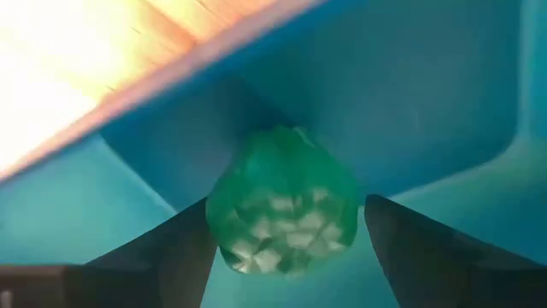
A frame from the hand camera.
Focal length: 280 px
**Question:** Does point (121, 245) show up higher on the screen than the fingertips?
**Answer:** no

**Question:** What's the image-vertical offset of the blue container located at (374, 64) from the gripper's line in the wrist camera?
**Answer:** 51 millimeters up

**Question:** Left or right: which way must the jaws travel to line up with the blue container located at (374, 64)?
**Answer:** right

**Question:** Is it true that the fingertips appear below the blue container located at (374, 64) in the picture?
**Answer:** yes

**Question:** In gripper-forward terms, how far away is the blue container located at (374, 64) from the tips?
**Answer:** 12 millimeters

